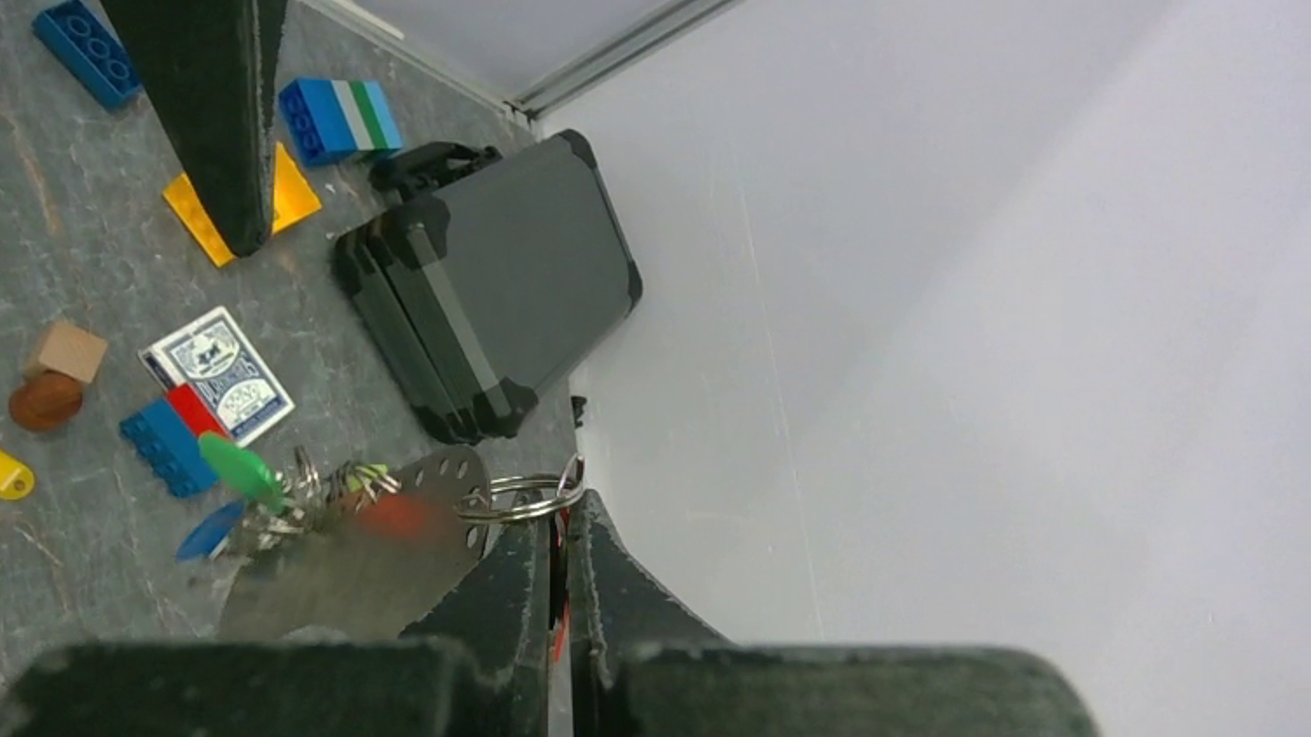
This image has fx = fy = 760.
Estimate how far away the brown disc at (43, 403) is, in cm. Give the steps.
Actual span ≈ 4.1 cm
Endpoints: (16, 422), (77, 381)
Apparent span = √((77 - 16)² + (422 - 381)²) = 73 px
Distance = focal length × actual span / apparent span = 760 × 4.1 / 73 = 42.7 cm
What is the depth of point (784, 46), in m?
0.799
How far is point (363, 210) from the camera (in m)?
0.693
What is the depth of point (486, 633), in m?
0.080
